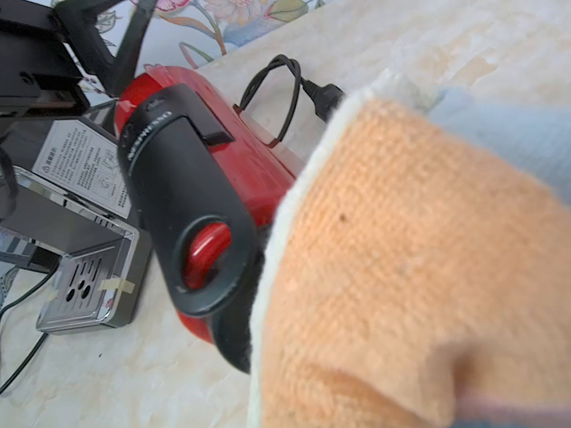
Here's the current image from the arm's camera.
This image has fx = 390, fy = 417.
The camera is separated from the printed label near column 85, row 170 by 48.0 cm.
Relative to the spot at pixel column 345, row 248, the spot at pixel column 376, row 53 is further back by 38.3 cm.
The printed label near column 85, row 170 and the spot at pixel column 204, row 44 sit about 32.8 cm from each other.
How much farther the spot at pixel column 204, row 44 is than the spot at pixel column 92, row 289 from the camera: 18.4 cm.
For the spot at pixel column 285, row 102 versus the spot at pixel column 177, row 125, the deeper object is the spot at pixel column 285, row 102.
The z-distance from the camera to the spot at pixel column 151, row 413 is 41.0 cm.
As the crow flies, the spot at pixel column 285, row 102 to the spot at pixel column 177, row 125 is 32.5 cm.
